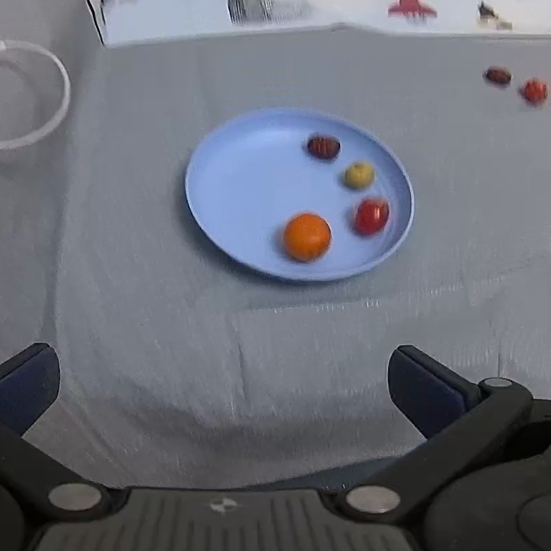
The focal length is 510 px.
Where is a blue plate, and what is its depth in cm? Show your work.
Position in the image: (243, 181)
Edge pixels: (187, 165), (410, 228)
Span in pixels = √((410 − 187)² + (228 − 165)²) = 232 px
Actual span ≈ 20.0 cm
Depth = focal length × actual span ÷ span in pixels = 510 × 20.0 ÷ 232 = 44.0 cm
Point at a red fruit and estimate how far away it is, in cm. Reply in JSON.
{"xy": [534, 91], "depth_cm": 54.0}
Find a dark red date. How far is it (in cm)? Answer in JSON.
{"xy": [322, 146], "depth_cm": 47.2}
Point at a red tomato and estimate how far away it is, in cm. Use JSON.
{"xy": [372, 215], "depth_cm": 40.9}
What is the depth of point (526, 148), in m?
0.49
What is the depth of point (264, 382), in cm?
34.7
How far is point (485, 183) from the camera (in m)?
0.46
